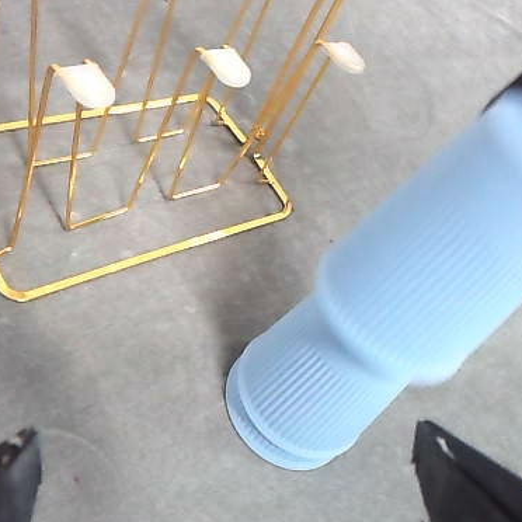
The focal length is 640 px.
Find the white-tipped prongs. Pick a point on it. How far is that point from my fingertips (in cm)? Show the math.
Where the fingertips would meet: at (233, 444), depth ~ 12.3 cm
White-tipped prongs: at (229, 65), depth ~ 32.3 cm
Forward = object depth - fingertip depth = 32.3 - 12.3 = 20.0 cm
Right of the fingertips ~ 0.0 cm
Down from the fingertips ~ -14.4 cm
Total distance = sqrt(forward**2 + right**2 + down**2) = sqrt(20.0**2 + 0.0**2 + (-14.4)**2) = 24.6 cm
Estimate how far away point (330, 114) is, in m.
0.586
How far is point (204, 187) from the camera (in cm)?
47.5
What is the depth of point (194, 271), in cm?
43.2
